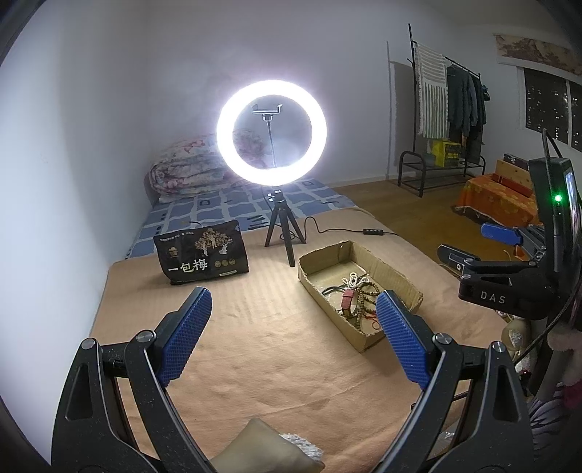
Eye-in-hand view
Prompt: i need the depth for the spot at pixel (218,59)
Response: Roughly 1.214 metres

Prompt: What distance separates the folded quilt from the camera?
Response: Roughly 1.143 metres

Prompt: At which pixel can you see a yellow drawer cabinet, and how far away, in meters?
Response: Not in frame

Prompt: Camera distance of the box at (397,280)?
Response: Roughly 0.449 metres

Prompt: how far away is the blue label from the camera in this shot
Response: Not in the image

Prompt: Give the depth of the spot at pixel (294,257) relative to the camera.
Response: Roughly 0.639 metres

